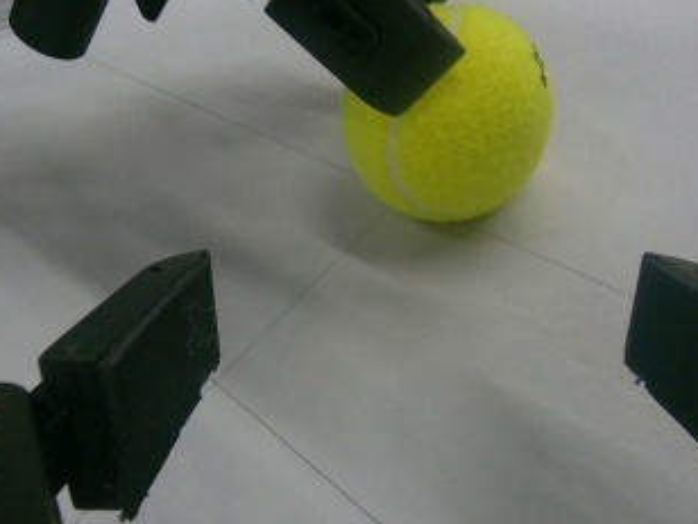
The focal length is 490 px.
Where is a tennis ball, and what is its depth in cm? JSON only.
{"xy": [445, 157], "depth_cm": 13.4}
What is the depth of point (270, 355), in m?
0.149
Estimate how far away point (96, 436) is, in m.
0.063
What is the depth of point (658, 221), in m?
0.164
